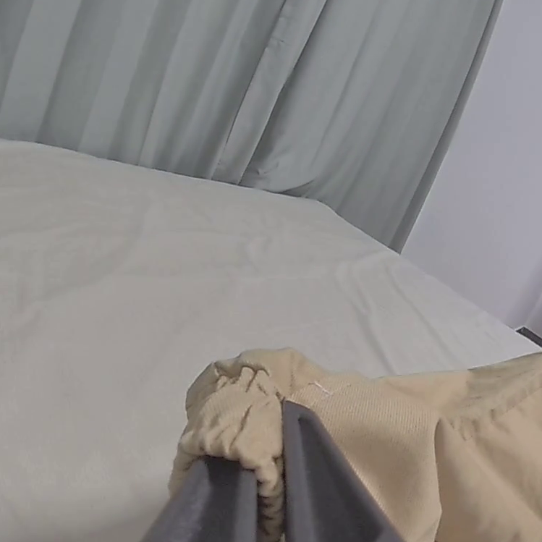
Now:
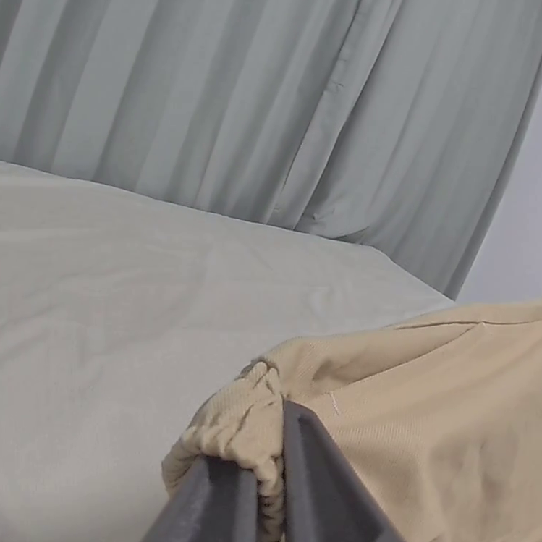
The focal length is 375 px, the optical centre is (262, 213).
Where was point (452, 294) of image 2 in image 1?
[397, 246]
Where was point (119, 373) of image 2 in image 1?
[56, 315]
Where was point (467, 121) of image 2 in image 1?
[411, 78]
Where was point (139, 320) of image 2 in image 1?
[77, 268]
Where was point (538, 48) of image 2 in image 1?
[485, 9]
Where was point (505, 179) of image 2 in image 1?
[449, 136]
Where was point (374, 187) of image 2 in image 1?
[317, 142]
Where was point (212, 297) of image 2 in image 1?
[149, 247]
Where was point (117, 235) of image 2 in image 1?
[59, 193]
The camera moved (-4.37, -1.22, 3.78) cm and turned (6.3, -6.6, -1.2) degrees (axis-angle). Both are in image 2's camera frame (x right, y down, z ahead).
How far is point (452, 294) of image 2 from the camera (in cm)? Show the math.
Same point in image 1: (397, 246)
Lens distortion: too large to triangulate
Estimated depth ≈ 202.8 cm
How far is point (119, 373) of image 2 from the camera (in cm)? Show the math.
Same point in image 1: (56, 315)
Lens distortion: too large to triangulate
Estimated depth ≈ 36.8 cm
